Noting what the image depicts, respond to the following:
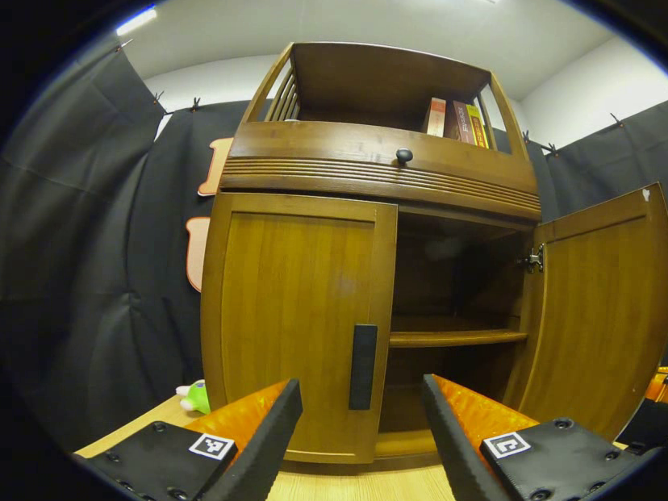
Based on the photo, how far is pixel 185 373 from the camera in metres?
0.853

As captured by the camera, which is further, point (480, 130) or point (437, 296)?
point (437, 296)

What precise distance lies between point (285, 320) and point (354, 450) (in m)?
0.302

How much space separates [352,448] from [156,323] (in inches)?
34.85

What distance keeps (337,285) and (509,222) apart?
325 mm

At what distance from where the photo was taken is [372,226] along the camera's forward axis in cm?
36.9

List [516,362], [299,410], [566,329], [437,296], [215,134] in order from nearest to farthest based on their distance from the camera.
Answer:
[299,410] → [566,329] → [516,362] → [437,296] → [215,134]

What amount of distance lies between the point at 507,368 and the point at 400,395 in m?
0.337

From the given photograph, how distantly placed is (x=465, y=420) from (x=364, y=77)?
2.963ft

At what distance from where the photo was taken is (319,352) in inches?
13.54

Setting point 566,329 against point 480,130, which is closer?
point 566,329

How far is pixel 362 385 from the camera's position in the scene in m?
0.311

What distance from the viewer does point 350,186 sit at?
1.236 ft

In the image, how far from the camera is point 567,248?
0.914ft

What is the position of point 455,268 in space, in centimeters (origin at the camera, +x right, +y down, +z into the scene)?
(35.9, 5.7, 70.2)

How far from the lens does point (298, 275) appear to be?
35.8 cm

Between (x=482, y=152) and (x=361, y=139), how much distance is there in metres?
0.226

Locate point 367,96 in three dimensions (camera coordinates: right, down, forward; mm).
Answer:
(98, -599, 729)

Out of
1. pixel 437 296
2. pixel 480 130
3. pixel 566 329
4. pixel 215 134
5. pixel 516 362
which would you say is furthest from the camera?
pixel 215 134

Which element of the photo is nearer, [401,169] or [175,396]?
[401,169]

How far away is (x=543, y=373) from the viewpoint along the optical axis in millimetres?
272

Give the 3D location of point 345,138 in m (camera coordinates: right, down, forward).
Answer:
(0.016, -0.214, 0.396)

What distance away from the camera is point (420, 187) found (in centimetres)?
37.8
